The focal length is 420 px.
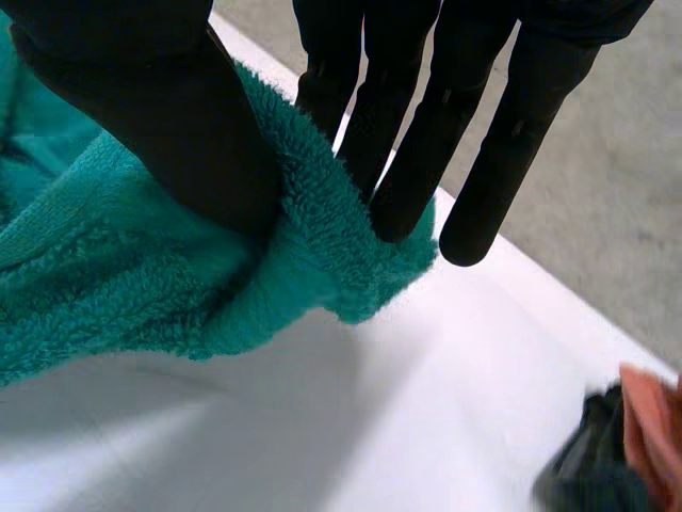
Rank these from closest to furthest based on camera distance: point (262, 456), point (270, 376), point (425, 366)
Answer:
point (262, 456) → point (270, 376) → point (425, 366)

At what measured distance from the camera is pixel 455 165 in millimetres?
601

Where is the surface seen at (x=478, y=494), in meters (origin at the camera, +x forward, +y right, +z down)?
(0.214, 0.073, 0.124)

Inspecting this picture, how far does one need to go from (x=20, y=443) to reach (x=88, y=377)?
0.031 metres

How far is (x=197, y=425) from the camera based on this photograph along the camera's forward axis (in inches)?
6.71

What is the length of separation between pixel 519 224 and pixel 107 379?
539 millimetres

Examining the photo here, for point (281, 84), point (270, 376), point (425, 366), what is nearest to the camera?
point (270, 376)

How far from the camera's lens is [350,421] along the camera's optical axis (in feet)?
0.686

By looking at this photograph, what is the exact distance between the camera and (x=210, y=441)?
0.552ft

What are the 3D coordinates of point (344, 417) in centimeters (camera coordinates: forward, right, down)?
(20.9, 0.4, 8.2)

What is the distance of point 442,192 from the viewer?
1.982 feet

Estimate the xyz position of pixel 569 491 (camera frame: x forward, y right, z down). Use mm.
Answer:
(203, 113, 116)

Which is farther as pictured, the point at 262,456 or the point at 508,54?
the point at 508,54

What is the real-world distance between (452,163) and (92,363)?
537 mm

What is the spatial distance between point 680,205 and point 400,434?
469 millimetres

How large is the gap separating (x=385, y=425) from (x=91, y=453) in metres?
0.134

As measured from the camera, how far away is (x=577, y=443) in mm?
275

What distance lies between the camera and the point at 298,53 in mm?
693

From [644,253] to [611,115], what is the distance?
0.561 feet

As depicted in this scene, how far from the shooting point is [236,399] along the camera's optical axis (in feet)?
0.616

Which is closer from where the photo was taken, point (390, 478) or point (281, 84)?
point (390, 478)

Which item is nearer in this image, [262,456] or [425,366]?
[262,456]

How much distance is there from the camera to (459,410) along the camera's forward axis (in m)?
0.256
